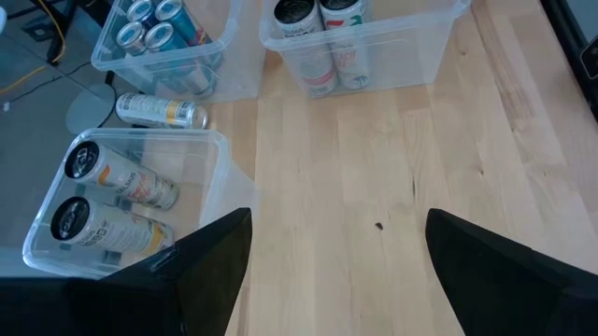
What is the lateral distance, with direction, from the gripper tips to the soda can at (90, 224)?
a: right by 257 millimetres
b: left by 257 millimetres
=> b
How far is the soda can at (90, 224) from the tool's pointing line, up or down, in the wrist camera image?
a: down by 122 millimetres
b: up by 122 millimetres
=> a
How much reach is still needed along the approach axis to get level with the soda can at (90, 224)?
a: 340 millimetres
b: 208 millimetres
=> b
